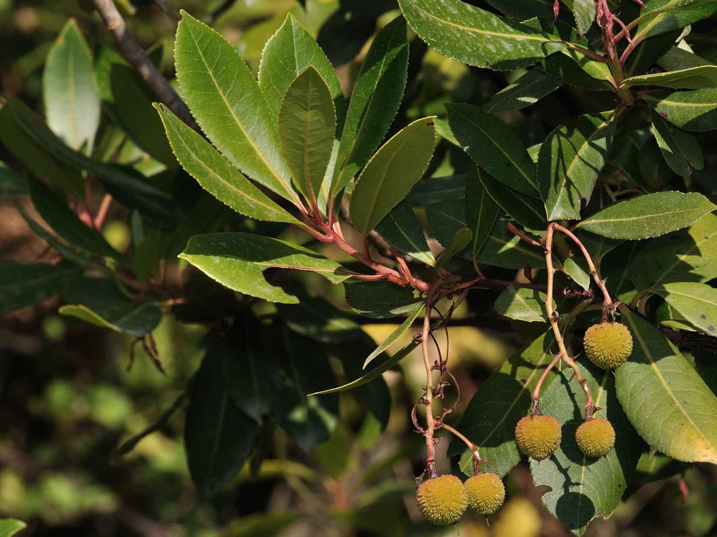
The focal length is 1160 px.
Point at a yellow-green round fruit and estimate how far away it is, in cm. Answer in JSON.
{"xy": [608, 344], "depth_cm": 38.7}
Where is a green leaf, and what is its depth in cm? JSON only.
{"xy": [290, 71], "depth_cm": 43.5}
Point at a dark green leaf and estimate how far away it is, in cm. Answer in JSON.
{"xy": [230, 105], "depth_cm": 42.0}
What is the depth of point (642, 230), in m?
0.404
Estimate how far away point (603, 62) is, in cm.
40.7
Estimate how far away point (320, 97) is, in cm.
38.6
